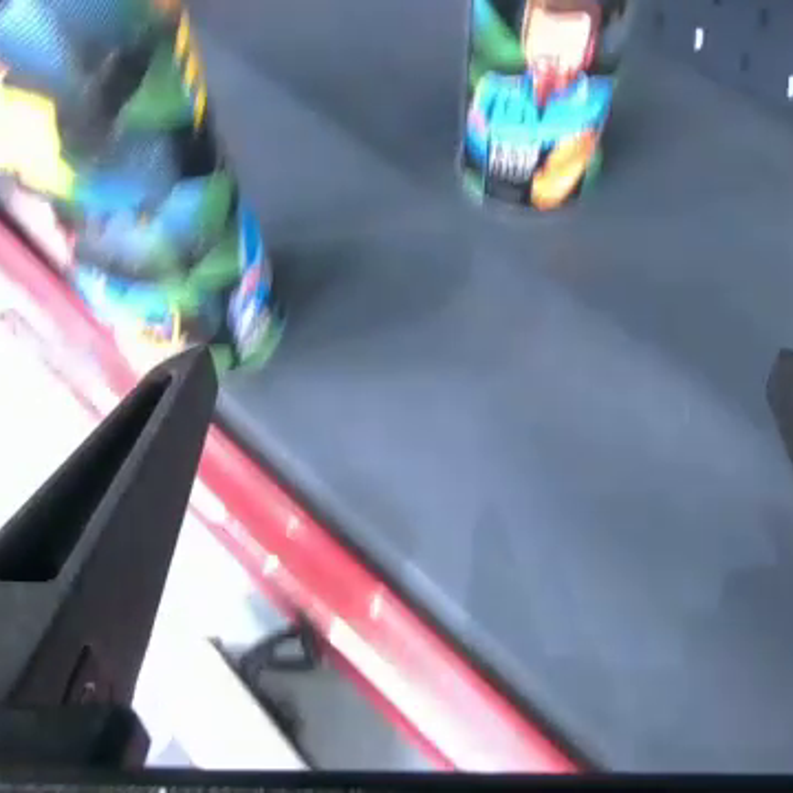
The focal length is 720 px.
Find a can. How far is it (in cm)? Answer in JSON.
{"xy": [547, 42], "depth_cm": 24.3}
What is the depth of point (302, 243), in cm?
32.2
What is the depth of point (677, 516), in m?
0.266
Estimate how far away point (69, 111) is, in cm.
15.9
